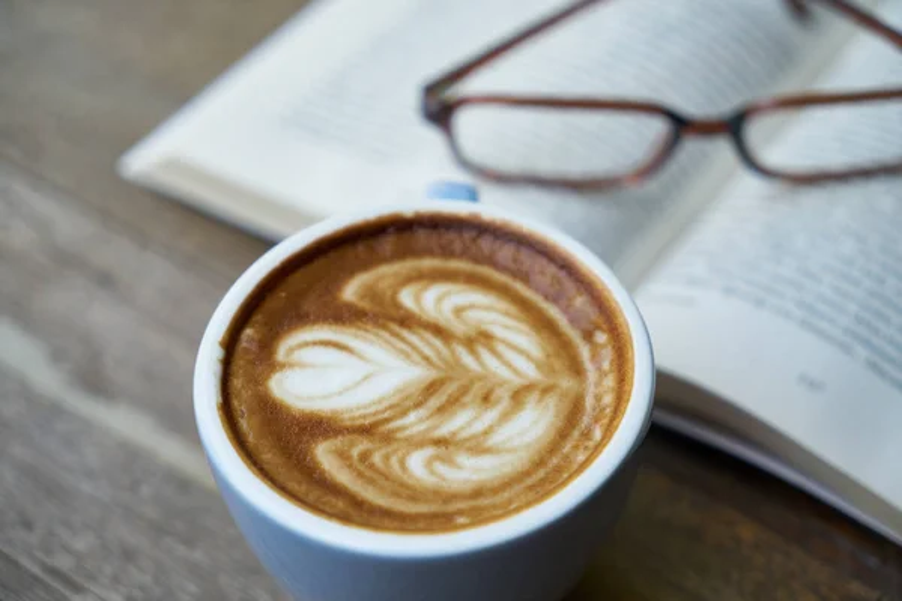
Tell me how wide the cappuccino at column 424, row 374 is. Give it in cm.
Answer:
7.8 cm
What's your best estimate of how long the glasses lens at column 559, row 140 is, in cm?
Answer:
5.7 cm
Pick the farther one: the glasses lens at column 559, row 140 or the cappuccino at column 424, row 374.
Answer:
The glasses lens
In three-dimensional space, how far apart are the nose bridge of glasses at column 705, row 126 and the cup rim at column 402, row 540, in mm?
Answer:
172 mm
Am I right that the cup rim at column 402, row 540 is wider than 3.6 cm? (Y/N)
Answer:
Y
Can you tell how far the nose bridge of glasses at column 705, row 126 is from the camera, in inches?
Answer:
14.4 in
